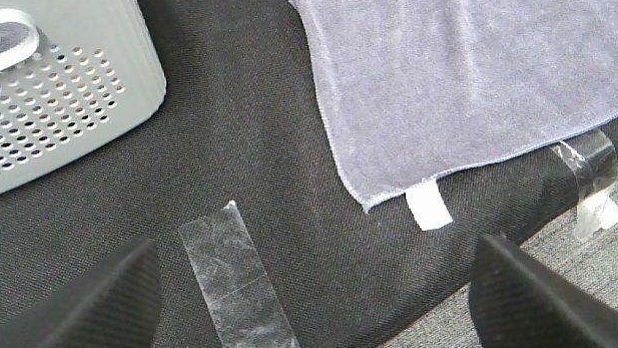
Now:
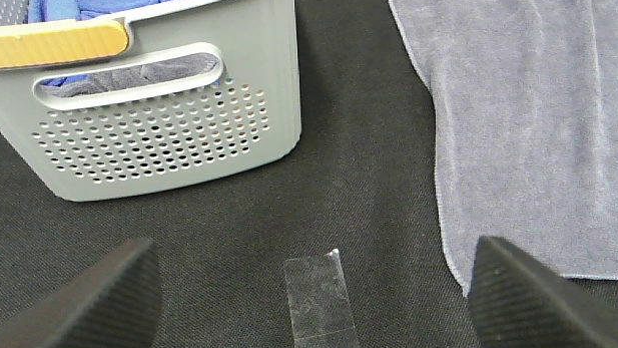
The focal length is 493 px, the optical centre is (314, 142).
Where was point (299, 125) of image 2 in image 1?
[162, 76]
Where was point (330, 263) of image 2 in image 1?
[228, 216]
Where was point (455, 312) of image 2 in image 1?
[360, 231]
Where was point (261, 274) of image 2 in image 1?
[157, 247]
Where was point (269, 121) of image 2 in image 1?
[122, 82]
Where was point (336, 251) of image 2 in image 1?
[232, 202]
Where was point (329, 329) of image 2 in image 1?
[241, 283]
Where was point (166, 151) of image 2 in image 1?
[6, 144]
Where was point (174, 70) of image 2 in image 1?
out of view
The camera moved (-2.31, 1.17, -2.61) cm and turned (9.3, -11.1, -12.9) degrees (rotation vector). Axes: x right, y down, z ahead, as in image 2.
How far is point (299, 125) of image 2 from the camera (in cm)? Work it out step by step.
In image 1: (162, 76)
Lens distortion: small
Corrected for the turn = (162, 76) rotated by (-9.3, 11.1, 12.9) degrees = (271, 137)
Shift in x = 271 - 299 = -28 px
Pixels from centre = 271 - 314 = -43 px
Depth = (focal length · move right - pixels from centre · move ahead) / shift = (493 · (-2.31) - (-43) · (-2.61)) / (-28) = (-1138.83 - 112.23) / (-28) = -1251.06 / (-28) = 44.7 cm
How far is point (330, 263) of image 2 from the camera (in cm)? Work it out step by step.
In image 1: (228, 216)
Lens distortion: small
Corrected for the turn = (228, 216) rotated by (-9.3, 11.1, 12.9) degrees = (299, 287)
Shift in x = 299 - 330 = -31 px
Pixels from centre = 299 - 314 = -15 px
Depth = (focal length · move right - pixels from centre · move ahead) / shift = (493 · (-2.31) - (-15) · (-2.61)) / (-31) = (-1138.83 - 39.15) / (-31) = -1177.98 / (-31) = 38.0 cm
